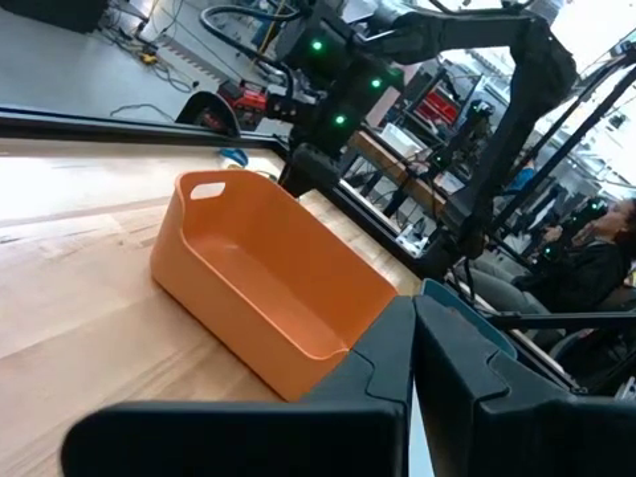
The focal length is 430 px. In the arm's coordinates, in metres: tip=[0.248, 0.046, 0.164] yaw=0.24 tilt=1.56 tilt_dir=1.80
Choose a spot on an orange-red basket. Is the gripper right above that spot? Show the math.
Orange-red basket: at (268, 277)
Where the gripper would land: below the picture
Gap right in the picture ≈ -0.018 m
Gap up in the picture ≈ 0.297 m
Picture right, in the arm's axes = (cos(yaw), sin(yaw)) = (cos(0.24), sin(0.24)) = (0.971, 0.238)
Picture up, in the arm's axes = (-sin(yaw), cos(yaw)) = (-0.238, 0.971)
Move = gap right * picture right + gap up * picture up = -0.018 * (0.971, 0.238) + 0.297 * (-0.238, 0.971) = (-0.088, 0.284) m
New position = tip + move = (0.248, 0.046) + (-0.088, 0.284) = (0.160, 0.330) m
Distance to move = sqrt((-0.088)^2 + 0.284^2) = 0.297 m
Lined up (within 0.02 m)? 0.297 >= 0.02, so no
